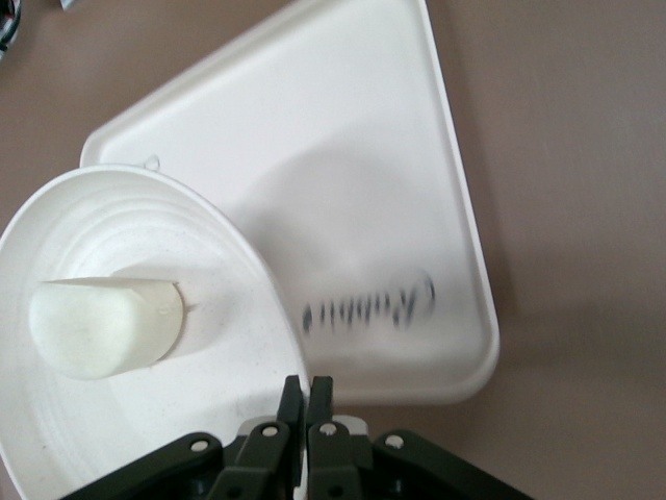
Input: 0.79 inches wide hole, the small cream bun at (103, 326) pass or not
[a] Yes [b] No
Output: b
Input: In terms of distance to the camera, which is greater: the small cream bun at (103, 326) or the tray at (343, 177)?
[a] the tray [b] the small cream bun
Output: a
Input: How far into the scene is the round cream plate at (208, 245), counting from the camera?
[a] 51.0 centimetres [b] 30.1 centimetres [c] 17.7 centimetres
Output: c
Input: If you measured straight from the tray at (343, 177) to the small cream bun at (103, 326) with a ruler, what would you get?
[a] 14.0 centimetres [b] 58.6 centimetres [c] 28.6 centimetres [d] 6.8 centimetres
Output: a
